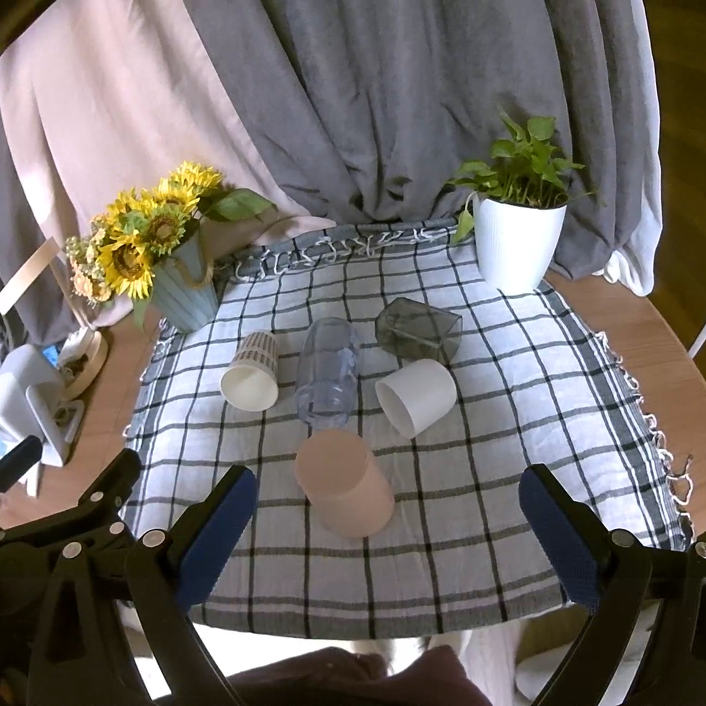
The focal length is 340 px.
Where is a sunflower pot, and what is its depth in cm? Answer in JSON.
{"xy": [184, 295], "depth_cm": 45.5}
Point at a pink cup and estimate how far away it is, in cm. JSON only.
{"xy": [338, 474], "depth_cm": 22.7}
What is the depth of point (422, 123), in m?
0.39
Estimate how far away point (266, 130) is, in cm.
41.7
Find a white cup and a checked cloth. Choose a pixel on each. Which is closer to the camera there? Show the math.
White cup: pixel (416, 395), depth ≈ 31.7 cm
Checked cloth: pixel (543, 390), depth ≈ 37.0 cm
Comparison: 31.7 < 37.0
Answer: white cup
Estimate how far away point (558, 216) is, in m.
0.38
